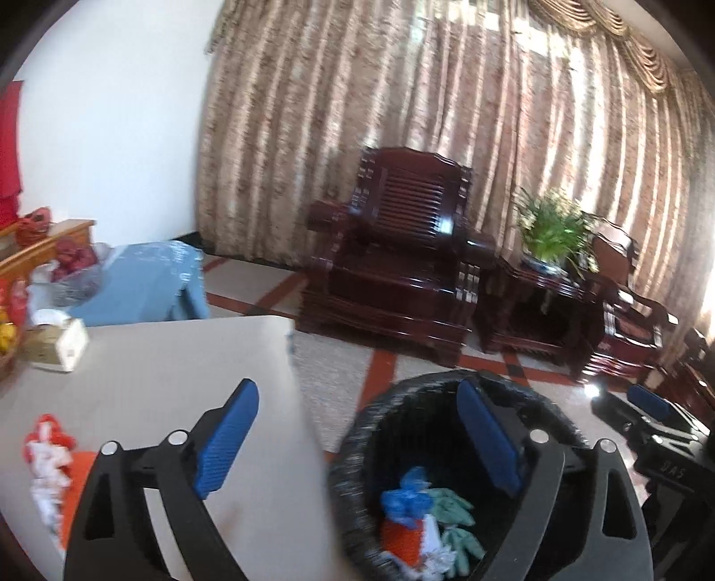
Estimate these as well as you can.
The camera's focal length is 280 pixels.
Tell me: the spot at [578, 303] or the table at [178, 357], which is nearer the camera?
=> table at [178, 357]
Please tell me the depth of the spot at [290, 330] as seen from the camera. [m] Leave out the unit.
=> 0.50
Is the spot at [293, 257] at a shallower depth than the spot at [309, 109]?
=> No.
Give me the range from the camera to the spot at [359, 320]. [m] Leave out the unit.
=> 1.23
